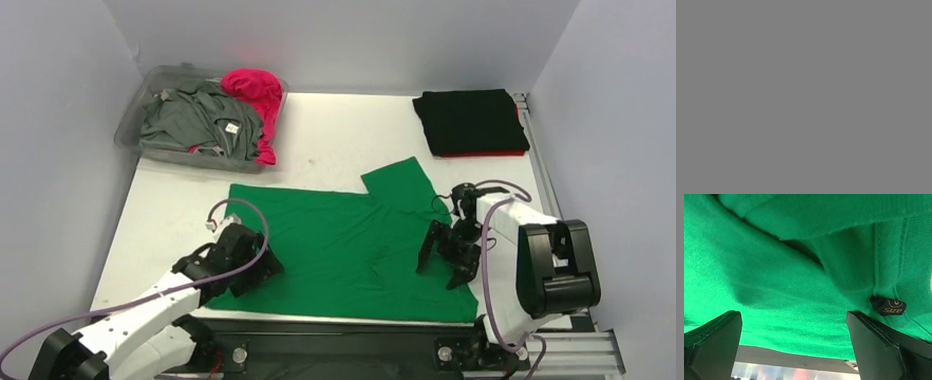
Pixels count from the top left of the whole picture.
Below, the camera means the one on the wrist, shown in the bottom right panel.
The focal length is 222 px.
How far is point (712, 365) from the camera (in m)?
0.10
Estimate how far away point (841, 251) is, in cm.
9.2
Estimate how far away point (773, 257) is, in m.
0.10
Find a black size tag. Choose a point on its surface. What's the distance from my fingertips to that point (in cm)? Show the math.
Where the fingertips would meet: pixel (790, 312), depth ~ 14.9 cm
Black size tag: pixel (887, 305), depth ~ 11.4 cm
Ahead = object depth - fingertip depth = 11.4 - 14.9 = -3.5 cm
Right of the fingertips ~ 5.1 cm
Down from the fingertips ~ -0.8 cm
Straight-line distance = sqrt(ahead**2 + right**2 + down**2) = sqrt((-3.5)**2 + 5.1**2 + (-0.8)**2) = 6.2 cm
